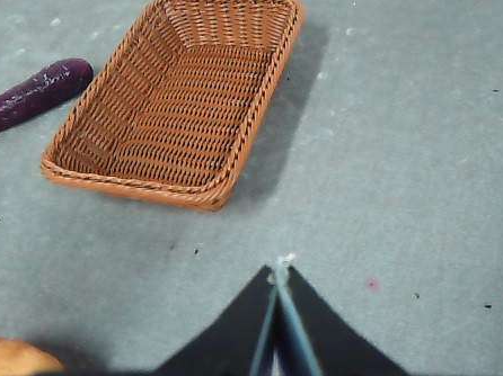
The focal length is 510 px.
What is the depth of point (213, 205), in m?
0.463
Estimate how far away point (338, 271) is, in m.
0.427
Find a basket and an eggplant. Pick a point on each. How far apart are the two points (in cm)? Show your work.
Basket: pixel (178, 95), depth ≈ 57.3 cm
Eggplant: pixel (27, 97), depth ≈ 58.1 cm
Difference in the image plane ≈ 17.3 cm
Depth difference = 58.1 - 57.3 = 0.8 cm
Total distance = √(difference in the image plane² + depth difference²) = √(17.3² + 0.8²) = 17.3 cm
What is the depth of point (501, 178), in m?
0.465
